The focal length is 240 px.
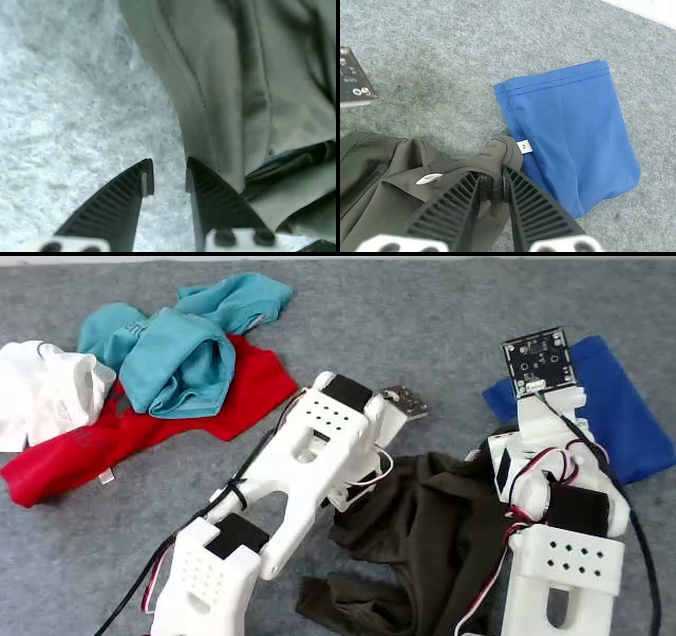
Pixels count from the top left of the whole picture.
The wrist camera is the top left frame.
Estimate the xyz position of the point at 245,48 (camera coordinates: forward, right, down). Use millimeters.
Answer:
(111, 36, -36)

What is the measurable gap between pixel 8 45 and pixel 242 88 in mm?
112

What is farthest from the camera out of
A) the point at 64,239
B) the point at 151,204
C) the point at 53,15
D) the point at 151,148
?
the point at 151,204

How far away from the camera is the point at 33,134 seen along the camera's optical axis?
137mm

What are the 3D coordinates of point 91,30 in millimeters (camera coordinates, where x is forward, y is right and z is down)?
(108, -34, -44)

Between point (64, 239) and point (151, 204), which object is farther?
point (151, 204)

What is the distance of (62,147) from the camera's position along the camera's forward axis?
0.470 ft

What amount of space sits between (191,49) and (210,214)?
72 millimetres

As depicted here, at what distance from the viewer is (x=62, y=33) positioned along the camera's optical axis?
0.11 m

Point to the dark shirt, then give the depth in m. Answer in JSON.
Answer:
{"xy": [246, 89], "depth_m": 0.121}

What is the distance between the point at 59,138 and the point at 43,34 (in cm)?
5.9

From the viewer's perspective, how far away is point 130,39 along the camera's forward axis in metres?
0.11

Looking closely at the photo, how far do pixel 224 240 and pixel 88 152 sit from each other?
101 millimetres

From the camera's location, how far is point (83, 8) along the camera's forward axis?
103 millimetres

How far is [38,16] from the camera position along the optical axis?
0.10 m

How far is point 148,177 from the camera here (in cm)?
12.2

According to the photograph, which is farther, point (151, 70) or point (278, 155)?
point (278, 155)

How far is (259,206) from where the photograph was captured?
0.16m
